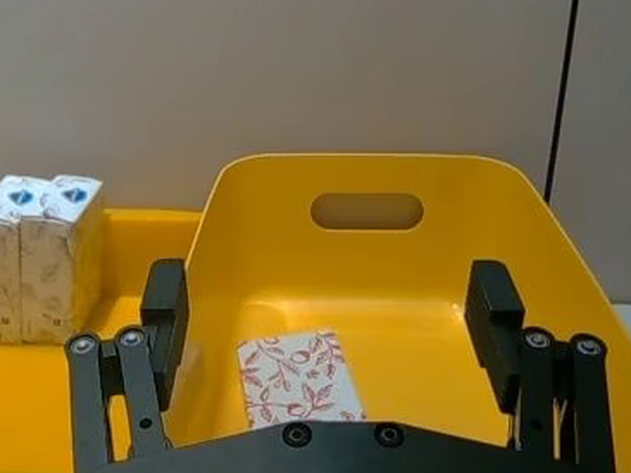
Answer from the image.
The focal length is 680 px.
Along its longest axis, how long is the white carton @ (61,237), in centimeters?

My estimate is 11.1 cm.

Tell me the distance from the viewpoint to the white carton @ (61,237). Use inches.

Around 16.7 in.

